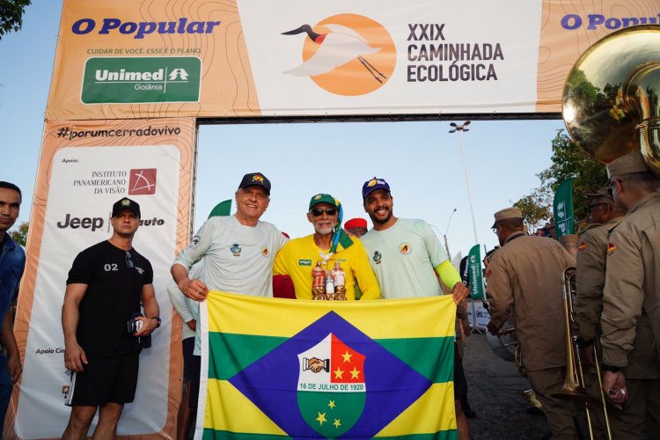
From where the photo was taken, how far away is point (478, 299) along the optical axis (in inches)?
608

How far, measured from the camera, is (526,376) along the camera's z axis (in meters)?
4.05

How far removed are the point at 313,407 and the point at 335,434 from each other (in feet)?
0.77

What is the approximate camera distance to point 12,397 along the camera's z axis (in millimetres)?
4504

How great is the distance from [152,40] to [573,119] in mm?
4840

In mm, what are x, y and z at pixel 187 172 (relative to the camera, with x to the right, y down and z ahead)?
(-1713, -575, 5035)

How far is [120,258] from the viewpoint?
3.55 meters

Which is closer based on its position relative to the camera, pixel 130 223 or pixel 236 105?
pixel 130 223

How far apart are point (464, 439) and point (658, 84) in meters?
2.99

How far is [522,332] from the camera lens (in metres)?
3.83

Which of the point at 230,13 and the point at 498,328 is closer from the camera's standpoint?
the point at 498,328

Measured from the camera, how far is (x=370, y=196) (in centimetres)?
391

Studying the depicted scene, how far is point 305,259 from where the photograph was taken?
3.71 metres

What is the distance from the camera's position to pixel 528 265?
3.92 m

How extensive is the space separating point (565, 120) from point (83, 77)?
5405mm

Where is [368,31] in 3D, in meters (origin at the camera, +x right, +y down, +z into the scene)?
(0.49, -2.40, 5.35)

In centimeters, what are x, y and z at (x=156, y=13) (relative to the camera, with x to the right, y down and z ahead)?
(-222, -264, 537)

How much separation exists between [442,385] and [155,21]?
533 centimetres

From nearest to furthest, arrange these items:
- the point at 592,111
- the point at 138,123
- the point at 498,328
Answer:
the point at 592,111 < the point at 498,328 < the point at 138,123

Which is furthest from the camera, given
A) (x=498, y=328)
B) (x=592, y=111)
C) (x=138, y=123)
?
(x=138, y=123)

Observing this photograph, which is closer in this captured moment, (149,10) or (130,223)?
(130,223)

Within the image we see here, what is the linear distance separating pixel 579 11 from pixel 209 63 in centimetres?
474

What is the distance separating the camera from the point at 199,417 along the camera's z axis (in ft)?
9.78
